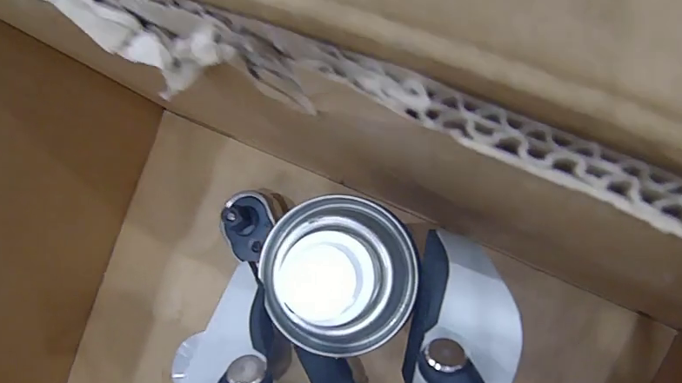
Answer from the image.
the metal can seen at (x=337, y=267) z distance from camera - 10.1 cm
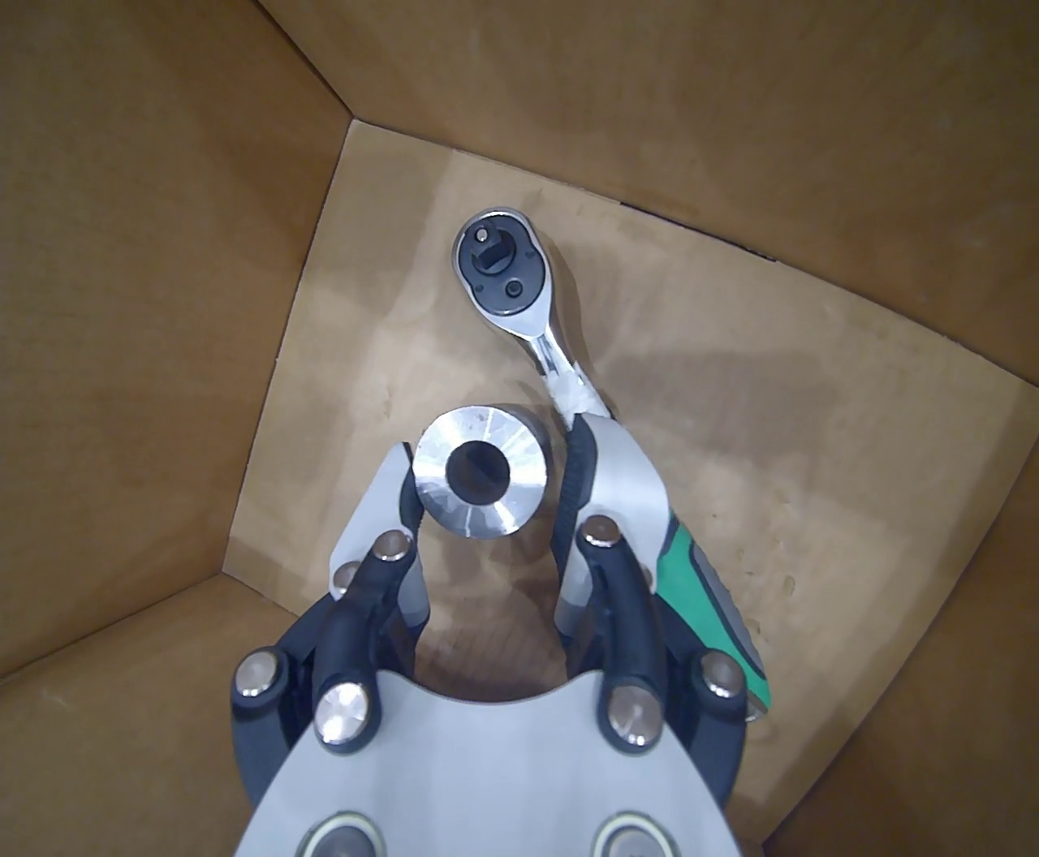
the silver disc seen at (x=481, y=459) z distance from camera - 11.1 cm
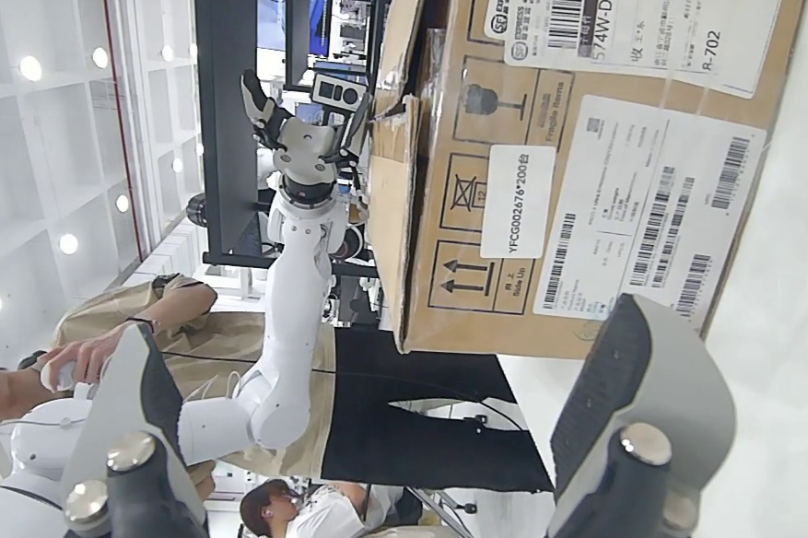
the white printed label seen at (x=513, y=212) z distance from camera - 20.3 cm
